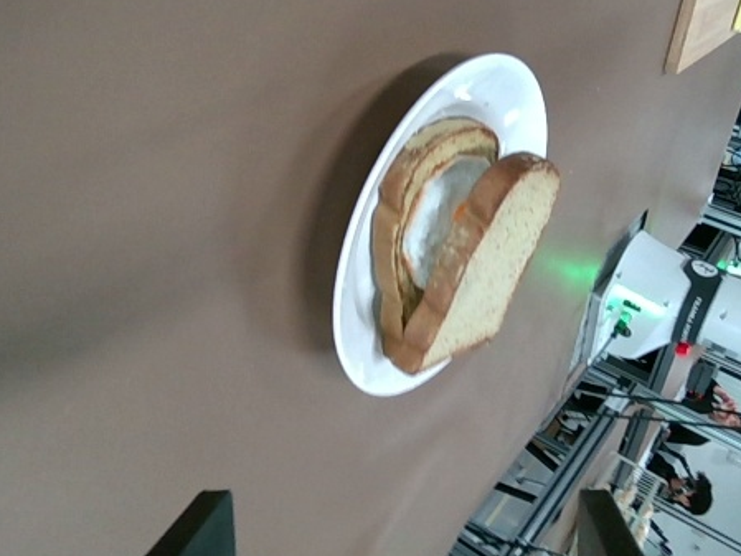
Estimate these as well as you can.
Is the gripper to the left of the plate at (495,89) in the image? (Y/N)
Y

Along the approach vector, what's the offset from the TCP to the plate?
about 0.238 m

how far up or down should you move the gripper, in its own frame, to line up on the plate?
0.149 m up

